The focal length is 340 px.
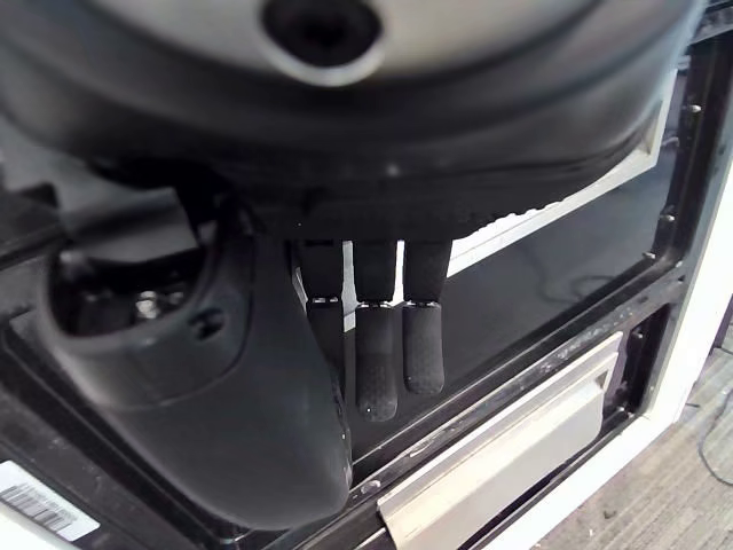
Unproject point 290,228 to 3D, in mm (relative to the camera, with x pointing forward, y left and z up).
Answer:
(74, 16, 13)

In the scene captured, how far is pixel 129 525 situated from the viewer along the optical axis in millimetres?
162

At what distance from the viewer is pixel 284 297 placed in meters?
0.064

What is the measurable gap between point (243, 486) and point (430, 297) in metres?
0.096

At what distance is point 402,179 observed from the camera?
6.3 centimetres

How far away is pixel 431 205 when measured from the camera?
72mm

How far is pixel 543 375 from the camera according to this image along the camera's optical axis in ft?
0.964

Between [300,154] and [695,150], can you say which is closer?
[300,154]

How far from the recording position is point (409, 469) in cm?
26.3

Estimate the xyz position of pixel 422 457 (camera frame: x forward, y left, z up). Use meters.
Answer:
(0.265, -0.044, -0.129)

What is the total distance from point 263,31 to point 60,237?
4.19 inches

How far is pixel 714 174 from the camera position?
28.3cm

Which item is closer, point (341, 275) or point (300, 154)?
point (300, 154)

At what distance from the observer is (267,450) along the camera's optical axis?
0.067 meters

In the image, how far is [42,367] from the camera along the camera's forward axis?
0.405 ft

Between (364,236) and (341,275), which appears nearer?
(364,236)

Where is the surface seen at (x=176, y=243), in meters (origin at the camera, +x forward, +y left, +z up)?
(0.049, 0.026, 0.006)

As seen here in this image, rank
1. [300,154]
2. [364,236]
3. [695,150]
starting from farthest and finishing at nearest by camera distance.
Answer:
1. [695,150]
2. [364,236]
3. [300,154]

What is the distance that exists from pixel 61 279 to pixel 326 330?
0.087 m

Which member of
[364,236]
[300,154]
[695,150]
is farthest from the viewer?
[695,150]

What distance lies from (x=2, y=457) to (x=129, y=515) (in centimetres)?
6.0

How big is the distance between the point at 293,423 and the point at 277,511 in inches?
1.00

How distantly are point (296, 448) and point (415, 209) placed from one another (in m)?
0.056
